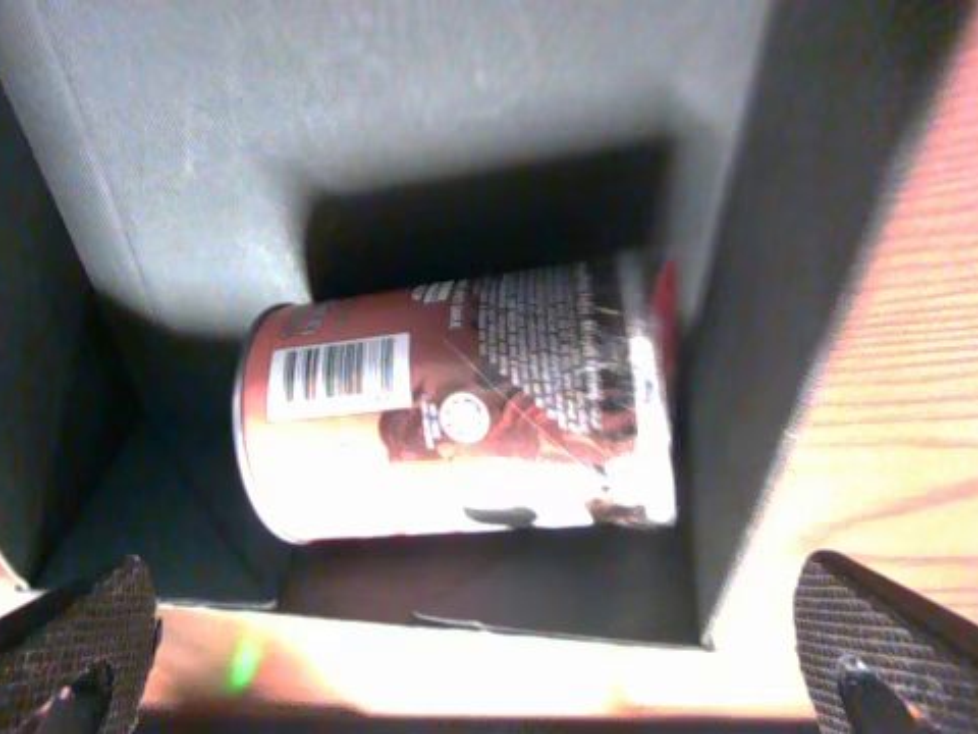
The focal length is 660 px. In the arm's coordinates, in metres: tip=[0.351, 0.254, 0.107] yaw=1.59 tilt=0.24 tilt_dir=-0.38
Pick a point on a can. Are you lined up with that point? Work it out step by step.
Can: pixel (451, 404)
Going straight down, the gripper lands at: (496, 330)
Error right in the picture ≈ -0.009 m
Error up in the picture ≈ -0.013 m
Picture right, in the arm's axes = (cos(yaw), sin(yaw)) = (cos(1.59), sin(1.59)) = (-0.019, 1.000)
Picture up, in the arm's axes = (-sin(yaw), cos(yaw)) = (-1.000, -0.019)
Move = error right × picture right + error up × picture up = -0.009 × (-0.019, 1.000) + (-0.013) × (-1.000, -0.019) = (0.013, -0.009) m
Goal = tip + move = (0.351, 0.254) + (0.013, -0.009) = (0.364, 0.245) m
Length of the move = √(0.013² + (-0.009)²) = 0.016 m
Lined up (within 0.02 m)? 0.016 < 0.02, so yes
